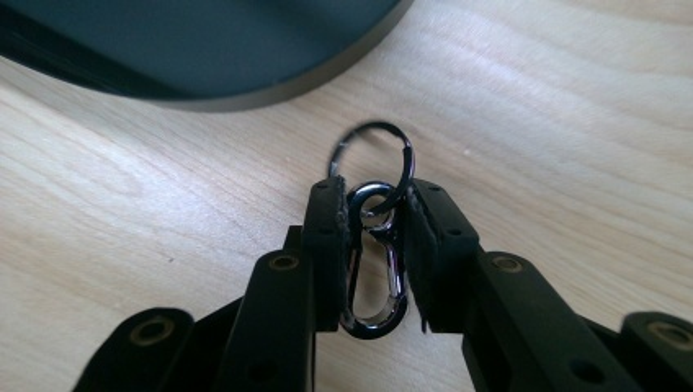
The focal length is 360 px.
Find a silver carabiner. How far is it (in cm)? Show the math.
Pixel: (373, 327)
Endpoints: (372, 339), (380, 182)
Apparent span = √((380 - 372)² + (339 - 182)²) = 157 px
Real span ≈ 4.3 cm
Depth = focal length × real span / apparent span = 360 × 4.3 / 157 = 9.9 cm
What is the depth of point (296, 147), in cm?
11.7
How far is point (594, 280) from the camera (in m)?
0.125
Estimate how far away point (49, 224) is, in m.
0.118
